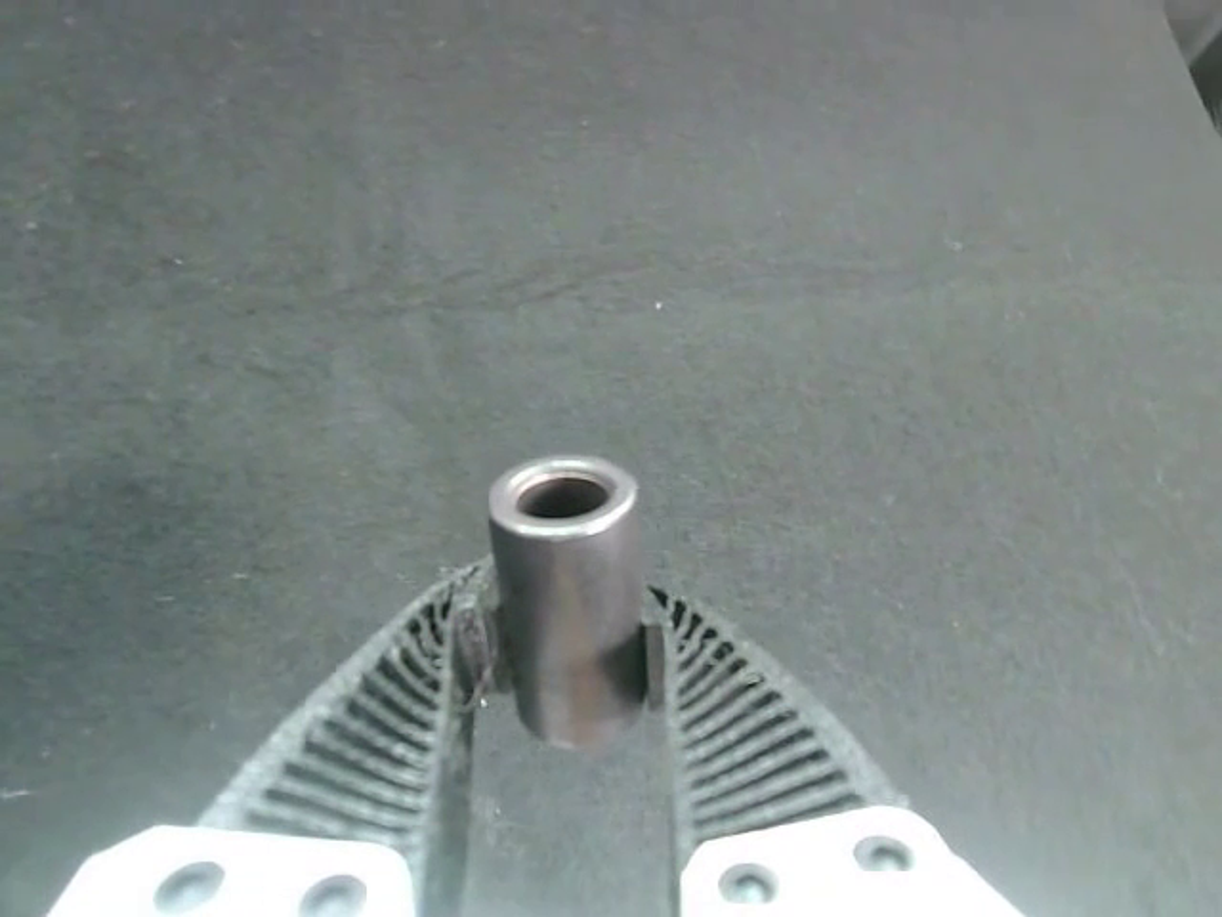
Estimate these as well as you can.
The upright sleeve @ x=564, y=572 measures 0.020 m across.
The physical length of the upright sleeve @ x=564, y=572 comes to roughly 0.042 m.
The upright sleeve @ x=564, y=572 appears at a camera distance of 0.111 m.
